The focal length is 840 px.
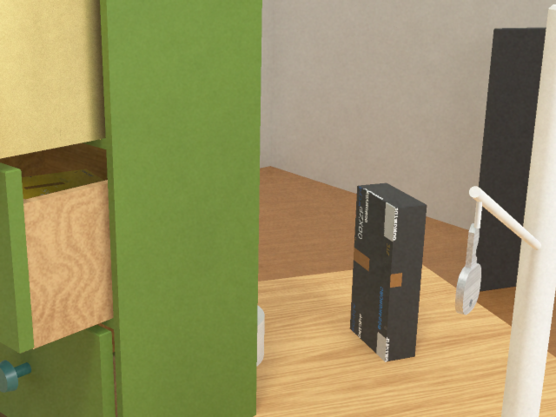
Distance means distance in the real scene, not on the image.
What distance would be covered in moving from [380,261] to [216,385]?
0.247 metres

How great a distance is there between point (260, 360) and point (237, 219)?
0.241 metres

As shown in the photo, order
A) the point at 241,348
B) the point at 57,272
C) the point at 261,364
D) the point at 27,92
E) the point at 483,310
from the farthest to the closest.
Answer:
1. the point at 483,310
2. the point at 261,364
3. the point at 241,348
4. the point at 57,272
5. the point at 27,92

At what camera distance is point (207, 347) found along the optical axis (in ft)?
2.417

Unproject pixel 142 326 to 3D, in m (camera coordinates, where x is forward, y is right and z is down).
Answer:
(0.670, -0.109, 0.094)

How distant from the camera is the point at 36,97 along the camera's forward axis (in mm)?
566

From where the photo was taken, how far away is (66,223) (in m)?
0.608

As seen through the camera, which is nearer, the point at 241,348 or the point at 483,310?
the point at 241,348

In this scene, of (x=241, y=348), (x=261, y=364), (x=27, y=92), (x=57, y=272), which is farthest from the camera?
(x=261, y=364)

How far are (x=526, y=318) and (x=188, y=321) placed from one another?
1.012 ft

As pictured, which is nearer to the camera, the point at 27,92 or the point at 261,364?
the point at 27,92

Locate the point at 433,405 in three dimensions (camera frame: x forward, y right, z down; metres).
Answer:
(0.838, 0.155, 0.197)

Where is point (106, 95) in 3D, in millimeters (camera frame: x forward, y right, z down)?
(599, -123, -81)

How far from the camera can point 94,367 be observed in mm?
667

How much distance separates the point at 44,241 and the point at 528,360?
1.108ft

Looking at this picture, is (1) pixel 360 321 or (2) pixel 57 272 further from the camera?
(1) pixel 360 321

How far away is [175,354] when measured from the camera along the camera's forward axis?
70.7 centimetres

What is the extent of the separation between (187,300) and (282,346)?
0.900ft

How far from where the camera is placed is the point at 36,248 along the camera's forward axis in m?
0.592

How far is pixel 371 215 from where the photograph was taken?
0.918 m

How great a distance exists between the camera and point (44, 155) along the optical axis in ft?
2.679

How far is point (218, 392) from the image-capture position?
76.2 cm

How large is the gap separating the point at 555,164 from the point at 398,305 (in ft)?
1.488
